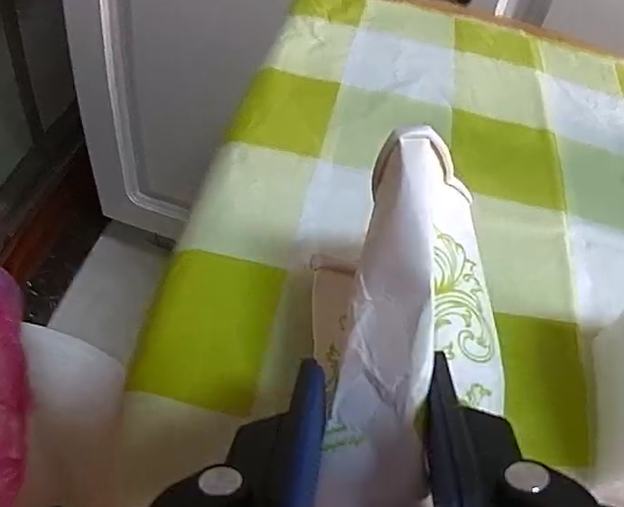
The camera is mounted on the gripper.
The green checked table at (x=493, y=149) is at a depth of 24.5 cm.
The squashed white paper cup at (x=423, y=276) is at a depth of 11.5 cm.
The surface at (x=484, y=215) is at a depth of 21.9 cm.
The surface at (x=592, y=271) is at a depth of 20.7 cm.
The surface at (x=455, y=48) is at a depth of 29.4 cm.
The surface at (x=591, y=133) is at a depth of 26.3 cm.
